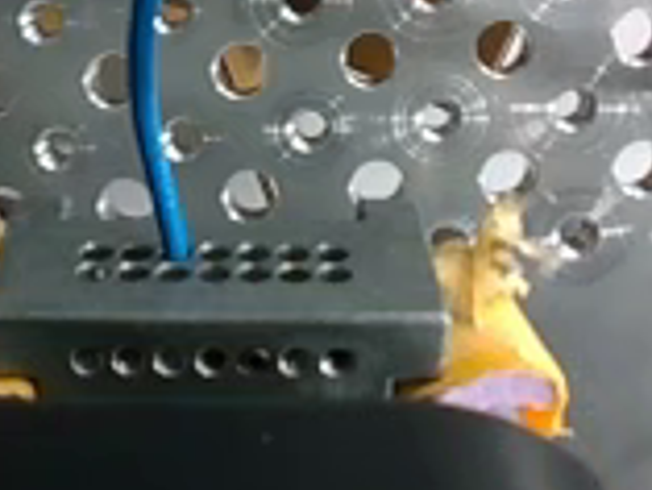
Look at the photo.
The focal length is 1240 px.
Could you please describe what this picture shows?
A blue cable or rod goes into one of the holes in a dark grey block, with a perforated metal surface behind it, some torn-looking orange-yellow material to the right and a dark rounded shape along the bottom edge.
Which object lies further away from the lens, the surface at 242,155 or the surface at 68,371?
surface at 242,155
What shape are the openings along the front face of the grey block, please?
They are round.
Tell me the distance from the camera to the point at 201,301. I need it in centimeters. Leave out the unit.
11.4
